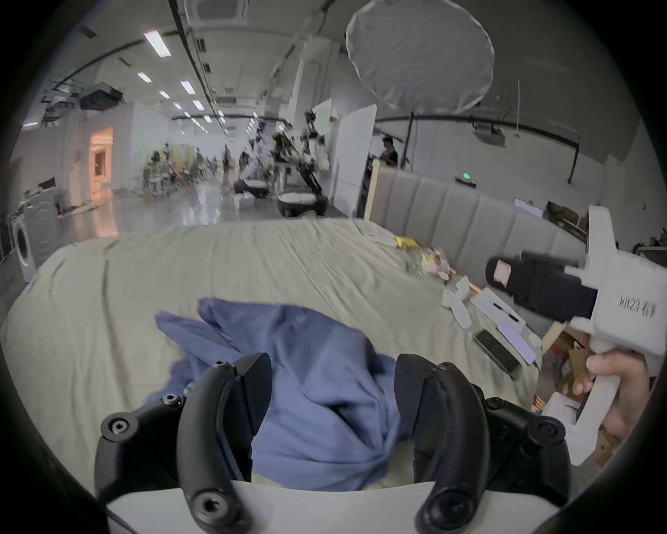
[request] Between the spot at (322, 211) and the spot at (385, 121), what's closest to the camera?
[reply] spot at (322, 211)
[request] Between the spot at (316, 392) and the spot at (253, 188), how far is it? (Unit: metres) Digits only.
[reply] 3.88
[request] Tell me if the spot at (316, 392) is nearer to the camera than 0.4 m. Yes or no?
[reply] Yes.
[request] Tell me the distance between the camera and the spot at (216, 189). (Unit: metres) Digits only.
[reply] 4.17
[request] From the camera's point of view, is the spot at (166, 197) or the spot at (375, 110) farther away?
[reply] spot at (166, 197)
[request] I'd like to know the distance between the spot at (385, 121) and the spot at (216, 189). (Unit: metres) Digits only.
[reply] 7.93
